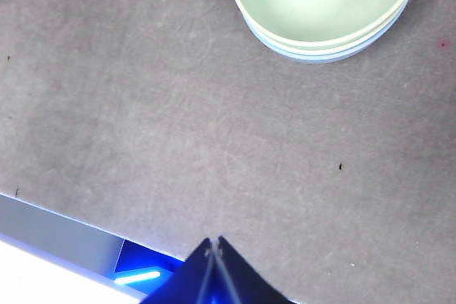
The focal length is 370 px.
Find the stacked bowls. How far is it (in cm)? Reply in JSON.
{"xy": [325, 16], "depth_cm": 34.0}
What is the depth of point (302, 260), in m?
0.339
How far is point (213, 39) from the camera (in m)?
0.375
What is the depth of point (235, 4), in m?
0.371
